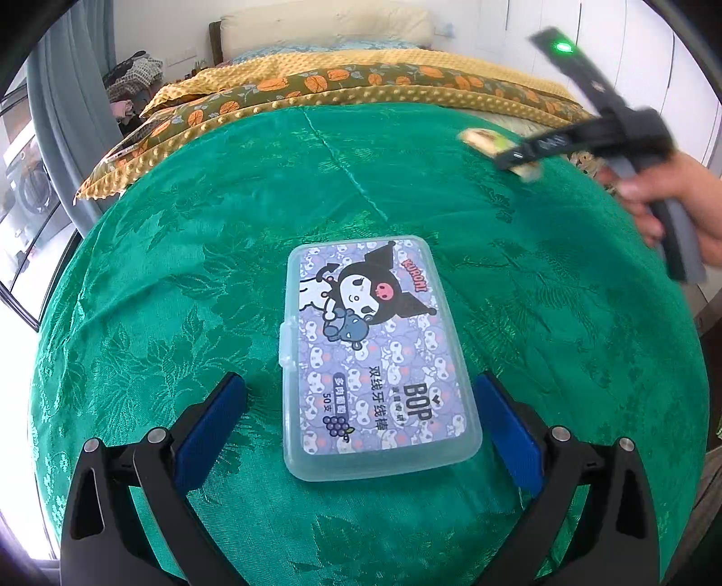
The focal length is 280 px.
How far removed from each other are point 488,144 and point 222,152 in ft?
0.949

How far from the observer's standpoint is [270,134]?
0.267 metres

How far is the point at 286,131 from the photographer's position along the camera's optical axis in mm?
268

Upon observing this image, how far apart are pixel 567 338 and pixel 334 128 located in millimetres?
300

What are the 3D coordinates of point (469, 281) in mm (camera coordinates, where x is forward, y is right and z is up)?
(142, 59, 11)

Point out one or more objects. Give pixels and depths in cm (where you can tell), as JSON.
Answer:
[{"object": "wrapper", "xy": [485, 139], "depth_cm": 23.3}, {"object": "clear plastic floss-pick box", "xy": [374, 352]}]

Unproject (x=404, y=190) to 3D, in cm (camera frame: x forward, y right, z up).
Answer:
(19.3, 3.3, 8.3)

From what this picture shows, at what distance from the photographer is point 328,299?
0.316 ft

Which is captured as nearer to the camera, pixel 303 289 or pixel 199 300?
pixel 303 289

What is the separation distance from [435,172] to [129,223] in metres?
0.285

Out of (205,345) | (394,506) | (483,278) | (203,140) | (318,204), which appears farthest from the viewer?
(203,140)

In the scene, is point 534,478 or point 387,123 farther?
point 387,123

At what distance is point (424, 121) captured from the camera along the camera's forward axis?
30.1 centimetres

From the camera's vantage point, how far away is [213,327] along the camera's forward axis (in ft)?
0.411

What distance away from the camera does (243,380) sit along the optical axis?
0.106 m

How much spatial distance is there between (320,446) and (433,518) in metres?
0.056

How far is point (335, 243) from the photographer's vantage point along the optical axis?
0.111 m

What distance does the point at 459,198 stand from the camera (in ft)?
0.626
